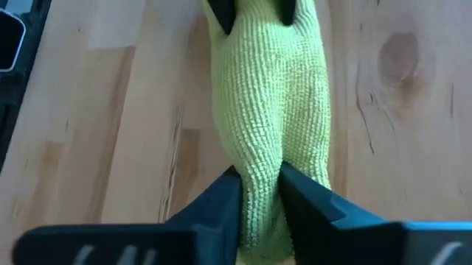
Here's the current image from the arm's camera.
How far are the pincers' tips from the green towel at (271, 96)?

1.5 in.

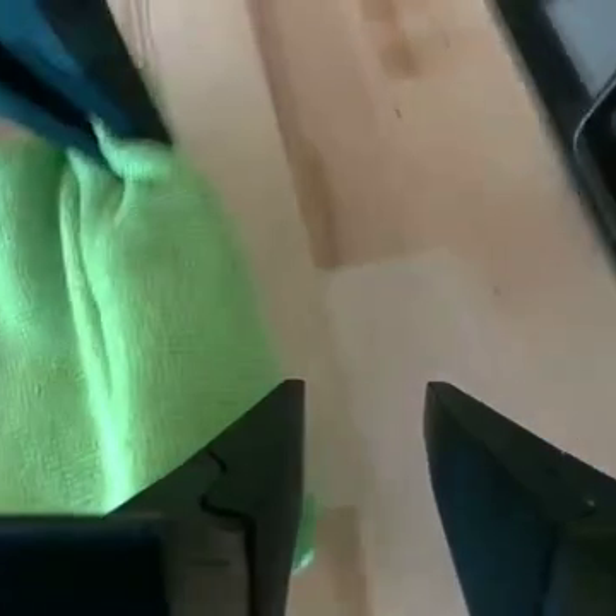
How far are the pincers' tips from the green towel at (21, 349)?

4.4 in.

